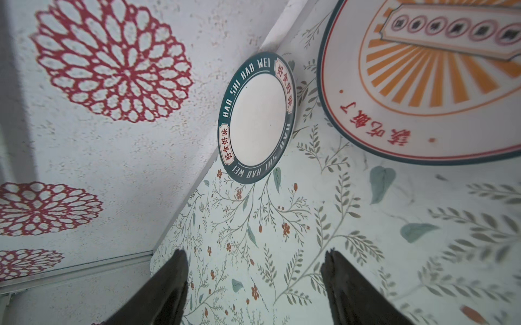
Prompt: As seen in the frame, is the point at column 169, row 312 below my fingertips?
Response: Yes.

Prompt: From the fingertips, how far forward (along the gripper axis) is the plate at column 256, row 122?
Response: I'd say 22.0 cm.

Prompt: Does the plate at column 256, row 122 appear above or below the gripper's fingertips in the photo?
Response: In the photo, the plate at column 256, row 122 is above the gripper's fingertips.

